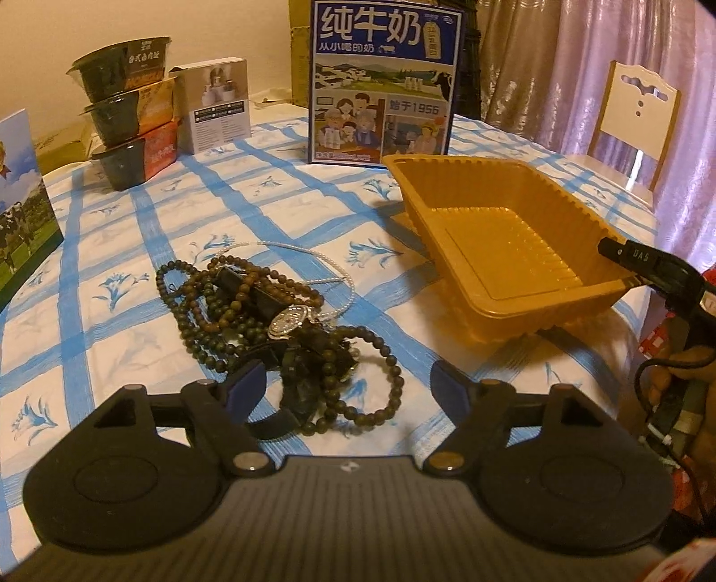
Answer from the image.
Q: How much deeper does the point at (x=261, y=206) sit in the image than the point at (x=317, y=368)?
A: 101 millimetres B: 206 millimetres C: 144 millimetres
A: B: 206 millimetres
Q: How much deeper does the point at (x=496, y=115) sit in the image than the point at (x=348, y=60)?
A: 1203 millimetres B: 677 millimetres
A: A: 1203 millimetres
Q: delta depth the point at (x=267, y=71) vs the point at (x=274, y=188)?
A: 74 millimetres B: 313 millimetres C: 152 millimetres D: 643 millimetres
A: D: 643 millimetres
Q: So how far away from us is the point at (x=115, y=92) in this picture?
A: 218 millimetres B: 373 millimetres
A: B: 373 millimetres
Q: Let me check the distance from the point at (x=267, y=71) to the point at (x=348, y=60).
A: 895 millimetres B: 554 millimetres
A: A: 895 millimetres
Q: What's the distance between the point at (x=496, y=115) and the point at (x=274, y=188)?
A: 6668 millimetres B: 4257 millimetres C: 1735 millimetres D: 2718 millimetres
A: C: 1735 millimetres
